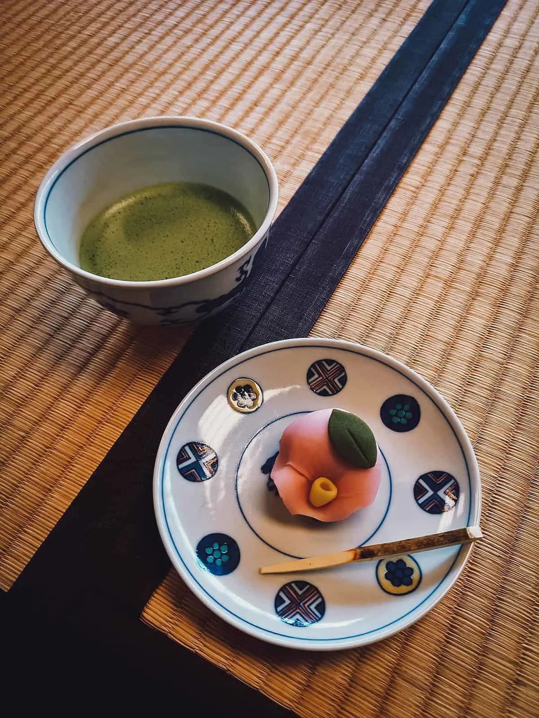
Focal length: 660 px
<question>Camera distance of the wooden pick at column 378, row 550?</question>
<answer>The camera is 29.7 centimetres from the wooden pick at column 378, row 550.</answer>
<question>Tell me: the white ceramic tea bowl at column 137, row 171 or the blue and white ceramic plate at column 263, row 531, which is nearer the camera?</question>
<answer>The closer one is the blue and white ceramic plate.</answer>
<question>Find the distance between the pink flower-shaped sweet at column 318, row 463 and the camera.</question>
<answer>It's about 30.8 centimetres away.</answer>
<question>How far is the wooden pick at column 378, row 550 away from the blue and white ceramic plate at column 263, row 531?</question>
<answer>It comes to 5.4 centimetres.</answer>
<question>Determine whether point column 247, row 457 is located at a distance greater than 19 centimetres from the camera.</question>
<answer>Yes.</answer>
